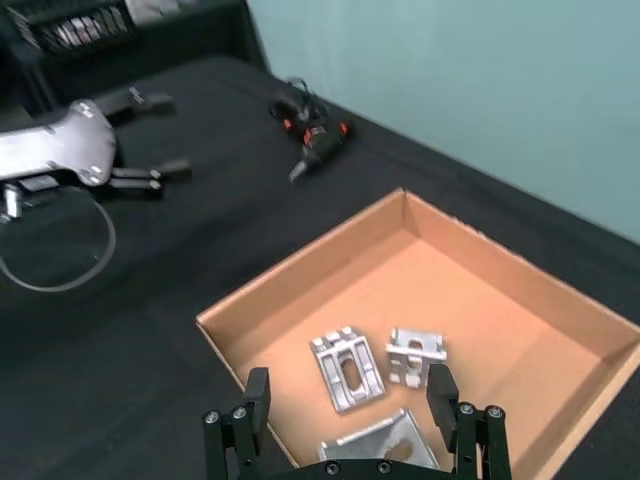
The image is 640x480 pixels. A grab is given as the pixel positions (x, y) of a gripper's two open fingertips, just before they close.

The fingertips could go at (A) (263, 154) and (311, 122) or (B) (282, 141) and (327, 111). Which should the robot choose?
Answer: B

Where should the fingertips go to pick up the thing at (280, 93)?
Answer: [[272, 128], [341, 113]]

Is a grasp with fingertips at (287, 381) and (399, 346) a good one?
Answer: No

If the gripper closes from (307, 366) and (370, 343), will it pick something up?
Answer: Yes

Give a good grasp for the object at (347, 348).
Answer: [[303, 415], [379, 331]]

